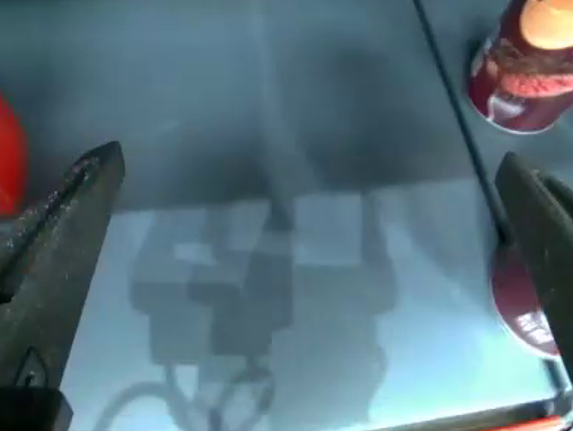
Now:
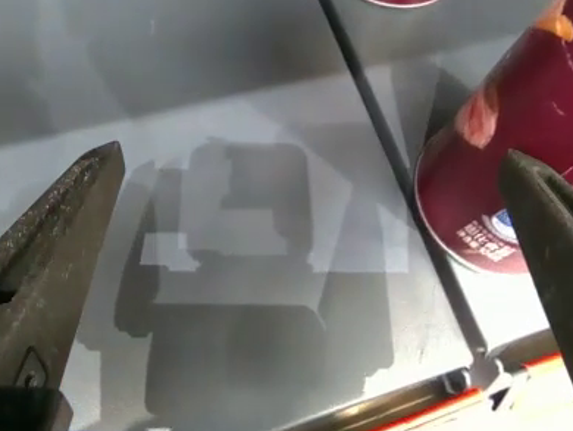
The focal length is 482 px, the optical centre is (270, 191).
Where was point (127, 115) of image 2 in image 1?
[320, 189]
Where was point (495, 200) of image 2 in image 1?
out of view
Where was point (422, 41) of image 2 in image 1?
[529, 159]
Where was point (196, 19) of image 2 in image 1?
[369, 124]
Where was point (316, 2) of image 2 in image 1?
[454, 120]
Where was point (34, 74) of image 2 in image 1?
[259, 151]
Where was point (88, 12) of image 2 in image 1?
[296, 110]
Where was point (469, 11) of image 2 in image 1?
[566, 139]
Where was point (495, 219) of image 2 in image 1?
out of view
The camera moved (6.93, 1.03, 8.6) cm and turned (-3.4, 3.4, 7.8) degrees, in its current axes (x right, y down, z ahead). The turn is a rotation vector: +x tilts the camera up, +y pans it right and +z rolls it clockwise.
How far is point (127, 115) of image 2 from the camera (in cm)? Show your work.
In image 1: (320, 189)
Lens distortion: small
Corrected for the turn = (320, 189) rotated by (3.4, -3.4, -7.8) degrees = (289, 156)
Parallax in x = 289 - 127 = 162 px
Pixels from centre = 289 - 270 = 19 px
Depth = (focal length × move right - pixels from centre × move ahead) / parallax = (482 × 6.93 - 19 × 8.6) / 162 = (3340.26 - 163.4) / 162 = 3176.86 / 162 = 19.6 cm
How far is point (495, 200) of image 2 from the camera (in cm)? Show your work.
In image 1: out of view, so can't triangulate
Depth by eye ≈ 14.3 cm
